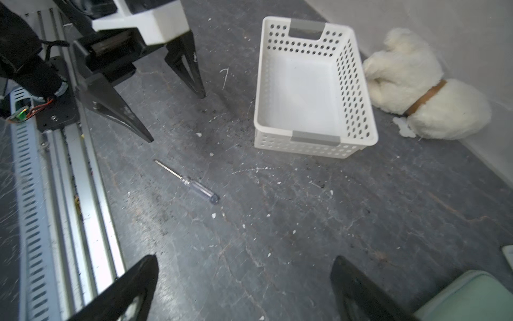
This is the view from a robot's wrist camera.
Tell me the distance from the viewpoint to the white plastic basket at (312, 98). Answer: 43.1 centimeters
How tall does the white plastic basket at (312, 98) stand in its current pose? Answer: 8.4 centimeters
